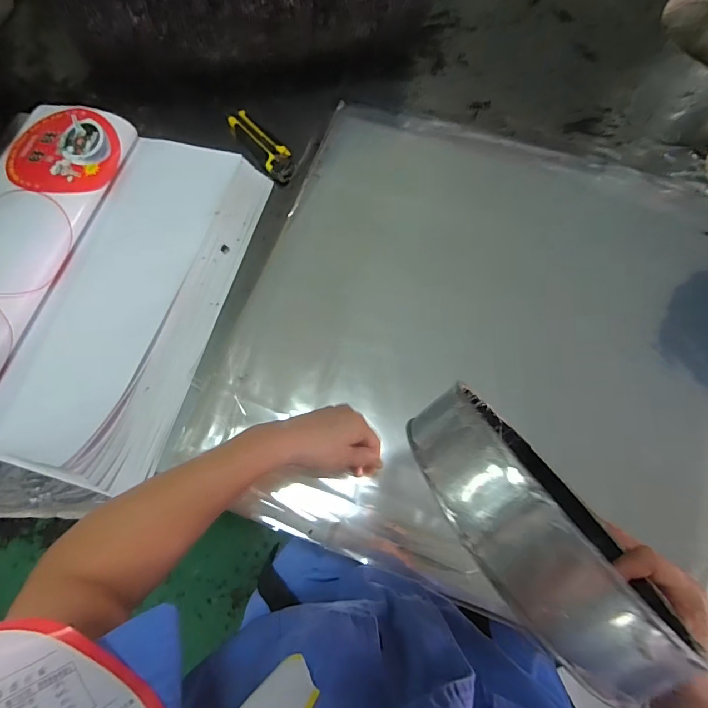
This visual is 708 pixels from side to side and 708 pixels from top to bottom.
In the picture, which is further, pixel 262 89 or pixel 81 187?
pixel 262 89

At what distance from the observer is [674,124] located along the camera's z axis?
64.5cm

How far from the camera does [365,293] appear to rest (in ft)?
1.713

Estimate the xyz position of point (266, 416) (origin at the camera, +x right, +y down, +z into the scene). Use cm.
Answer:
(-9.7, 6.8, 42.4)

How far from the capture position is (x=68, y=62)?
2.097 feet

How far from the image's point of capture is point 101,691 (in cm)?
17.6

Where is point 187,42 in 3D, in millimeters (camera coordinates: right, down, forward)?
(-223, -404, 543)

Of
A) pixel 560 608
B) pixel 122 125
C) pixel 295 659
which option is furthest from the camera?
pixel 122 125

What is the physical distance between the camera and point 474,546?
191 mm

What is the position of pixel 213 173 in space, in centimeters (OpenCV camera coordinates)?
(-19.0, -23.5, 54.0)

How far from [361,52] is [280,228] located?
307 mm

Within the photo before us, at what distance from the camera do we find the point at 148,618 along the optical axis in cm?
21.6

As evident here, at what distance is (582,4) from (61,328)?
104.1cm

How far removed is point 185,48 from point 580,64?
583mm

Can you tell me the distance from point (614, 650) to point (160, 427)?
418 millimetres

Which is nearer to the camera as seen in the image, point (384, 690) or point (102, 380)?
point (384, 690)

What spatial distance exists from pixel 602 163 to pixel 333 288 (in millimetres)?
488

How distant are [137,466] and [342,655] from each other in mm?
305

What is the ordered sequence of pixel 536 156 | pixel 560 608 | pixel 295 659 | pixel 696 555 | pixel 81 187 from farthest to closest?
pixel 536 156 > pixel 81 187 > pixel 696 555 > pixel 295 659 > pixel 560 608

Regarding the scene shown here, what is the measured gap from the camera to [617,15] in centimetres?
79.5

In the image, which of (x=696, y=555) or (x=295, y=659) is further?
(x=696, y=555)

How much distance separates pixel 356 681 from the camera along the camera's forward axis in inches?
8.26

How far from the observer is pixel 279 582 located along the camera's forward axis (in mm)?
449
